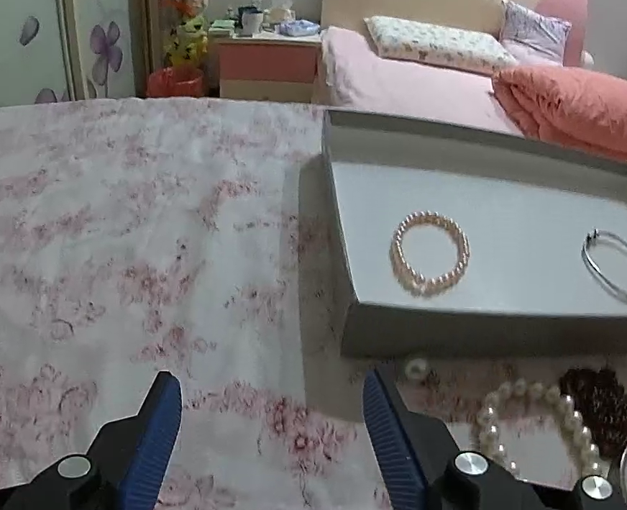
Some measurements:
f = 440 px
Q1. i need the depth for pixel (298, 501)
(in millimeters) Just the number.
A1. 144

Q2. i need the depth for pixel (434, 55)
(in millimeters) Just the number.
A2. 1697

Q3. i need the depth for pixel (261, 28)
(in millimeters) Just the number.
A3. 1862

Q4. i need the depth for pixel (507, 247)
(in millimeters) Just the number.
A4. 278

